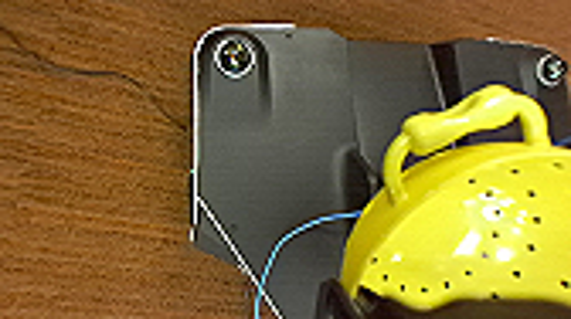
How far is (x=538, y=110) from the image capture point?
4.86 inches

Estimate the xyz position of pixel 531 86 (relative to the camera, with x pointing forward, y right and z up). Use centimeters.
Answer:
(53.2, 42.6, 12.7)

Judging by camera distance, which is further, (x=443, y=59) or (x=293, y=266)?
(x=443, y=59)

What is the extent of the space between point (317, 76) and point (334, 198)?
186 millimetres

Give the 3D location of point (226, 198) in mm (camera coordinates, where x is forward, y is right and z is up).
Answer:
(420, -81, -53)

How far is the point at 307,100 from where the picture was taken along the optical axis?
46.0 centimetres

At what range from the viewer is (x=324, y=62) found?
0.474 meters

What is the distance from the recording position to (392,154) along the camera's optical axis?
126mm

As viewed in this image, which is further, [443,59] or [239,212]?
[443,59]

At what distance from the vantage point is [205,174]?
1.383 ft

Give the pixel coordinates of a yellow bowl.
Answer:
(477, 229)

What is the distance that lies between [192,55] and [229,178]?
211 millimetres

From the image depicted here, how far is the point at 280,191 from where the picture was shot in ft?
1.414

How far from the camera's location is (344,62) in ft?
1.571

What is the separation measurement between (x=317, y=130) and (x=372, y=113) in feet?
0.392

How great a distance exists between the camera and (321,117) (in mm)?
459

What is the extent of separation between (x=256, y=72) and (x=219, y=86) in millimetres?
58
